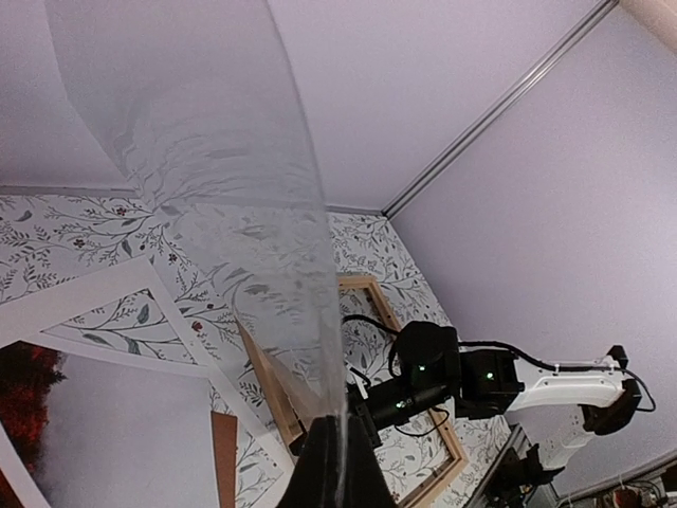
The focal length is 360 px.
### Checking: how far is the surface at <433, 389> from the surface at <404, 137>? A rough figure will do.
approximately 59 centimeters

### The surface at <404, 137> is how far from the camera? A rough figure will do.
approximately 80 centimeters

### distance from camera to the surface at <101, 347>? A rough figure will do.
approximately 35 centimeters

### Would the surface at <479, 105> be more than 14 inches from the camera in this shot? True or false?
true

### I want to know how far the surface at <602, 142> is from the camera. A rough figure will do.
approximately 68 centimeters

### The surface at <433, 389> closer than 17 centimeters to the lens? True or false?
false

